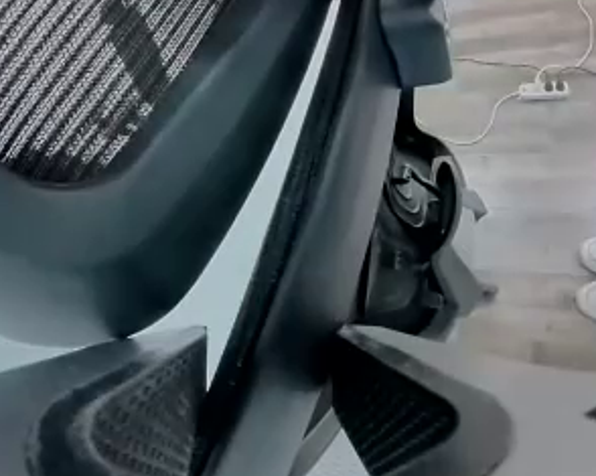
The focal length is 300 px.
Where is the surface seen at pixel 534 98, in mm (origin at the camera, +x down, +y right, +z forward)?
(-464, 869, 893)

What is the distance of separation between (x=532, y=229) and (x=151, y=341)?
1.090m

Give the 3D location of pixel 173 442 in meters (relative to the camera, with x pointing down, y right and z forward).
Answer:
(0.058, -0.033, 0.076)

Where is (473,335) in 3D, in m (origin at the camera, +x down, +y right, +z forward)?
(0.307, 0.528, 0.877)

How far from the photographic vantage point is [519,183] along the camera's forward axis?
895mm

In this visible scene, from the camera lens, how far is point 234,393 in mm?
81

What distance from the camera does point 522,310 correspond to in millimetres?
818

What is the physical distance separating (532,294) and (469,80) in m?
0.835

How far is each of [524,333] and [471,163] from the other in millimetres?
581

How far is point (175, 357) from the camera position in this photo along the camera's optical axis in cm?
7.5

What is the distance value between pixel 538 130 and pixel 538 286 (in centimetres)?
52.2

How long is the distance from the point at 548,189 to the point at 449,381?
110.4 centimetres

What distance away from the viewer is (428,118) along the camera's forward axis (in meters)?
1.127

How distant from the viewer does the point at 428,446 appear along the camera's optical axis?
2.50 inches

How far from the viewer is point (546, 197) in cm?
83.9

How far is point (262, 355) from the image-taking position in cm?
8.4

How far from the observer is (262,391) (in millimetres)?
86
